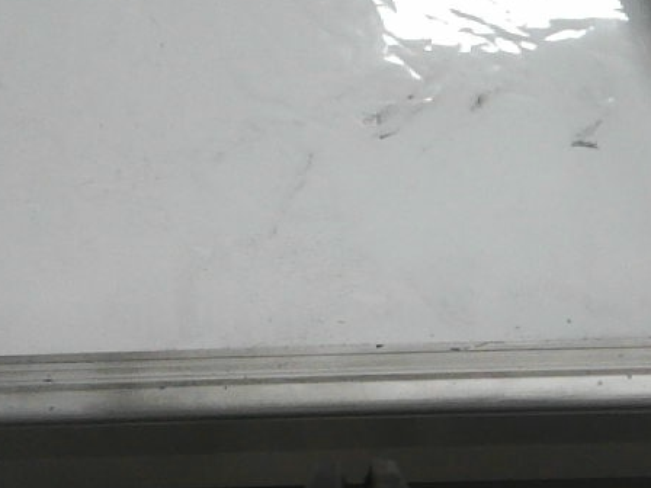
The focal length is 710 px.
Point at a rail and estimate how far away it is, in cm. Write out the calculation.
Location: (353, 379)
Opposite edges: (352, 351), (353, 411)
Size in the image = √((353 − 352)² + (411 − 351)²) = 60 px
True size ≈ 1.7 cm
Distance from the camera = focal length × true size ÷ size in the image = 710 × 1.7 ÷ 60 = 20.1 cm
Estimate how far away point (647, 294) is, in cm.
20.6
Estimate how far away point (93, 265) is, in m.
0.209
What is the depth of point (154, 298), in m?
0.208
